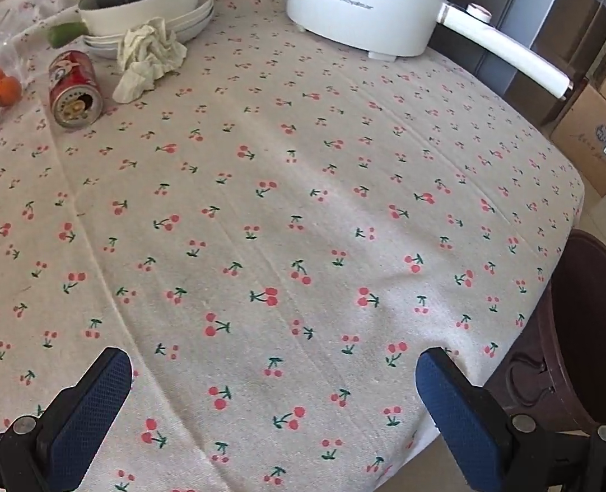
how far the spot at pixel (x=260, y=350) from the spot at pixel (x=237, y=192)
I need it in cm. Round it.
Roughly 12 cm.
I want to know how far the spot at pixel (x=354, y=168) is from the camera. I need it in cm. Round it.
Roughly 27 cm.
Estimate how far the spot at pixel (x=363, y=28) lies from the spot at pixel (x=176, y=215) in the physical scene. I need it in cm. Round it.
Roughly 33 cm.
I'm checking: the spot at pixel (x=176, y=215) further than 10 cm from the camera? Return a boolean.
True
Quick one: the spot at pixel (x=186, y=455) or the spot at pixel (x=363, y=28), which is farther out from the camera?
The spot at pixel (x=363, y=28).
